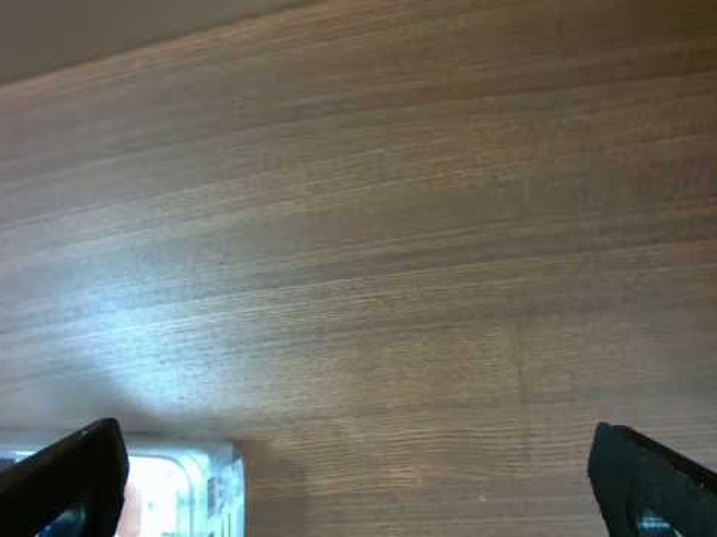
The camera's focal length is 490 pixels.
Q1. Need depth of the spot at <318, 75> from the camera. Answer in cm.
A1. approx. 39.4 centimeters

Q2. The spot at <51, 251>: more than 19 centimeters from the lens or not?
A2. yes

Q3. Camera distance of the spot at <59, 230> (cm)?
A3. approx. 42.0 centimeters

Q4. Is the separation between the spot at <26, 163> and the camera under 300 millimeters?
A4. no

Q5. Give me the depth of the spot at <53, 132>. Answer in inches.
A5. approx. 17.2 inches

